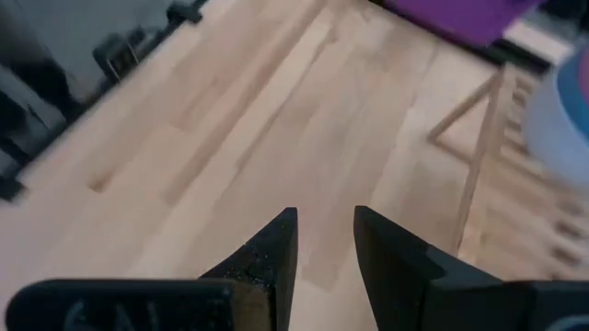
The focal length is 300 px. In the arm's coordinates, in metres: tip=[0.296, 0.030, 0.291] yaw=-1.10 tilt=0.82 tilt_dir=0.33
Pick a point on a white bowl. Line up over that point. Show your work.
White bowl: pixel (557, 143)
Spot straight below the gripper: (266, 283)
Gap right in the picture: about 0.231 m
Gap up in the picture: about 0.099 m
Picture right, in the arm's axes = (cos(yaw), sin(yaw)) = (cos(-1.10), sin(-1.10)) = (0.454, -0.891)
Picture up, in the arm's axes = (-sin(yaw), cos(yaw)) = (0.891, 0.454)
Move = gap right * picture right + gap up * picture up = 0.231 * (0.454, -0.891) + 0.099 * (0.891, 0.454) = (0.193, -0.161) m
Goal = tip + move = (0.296, 0.030) + (0.193, -0.161) = (0.489, -0.131) m
Distance to move = sqrt(0.193^2 + (-0.161)^2) = 0.251 m
Lined up before moving (within 0.02 m)? 0.251 >= 0.02, so no
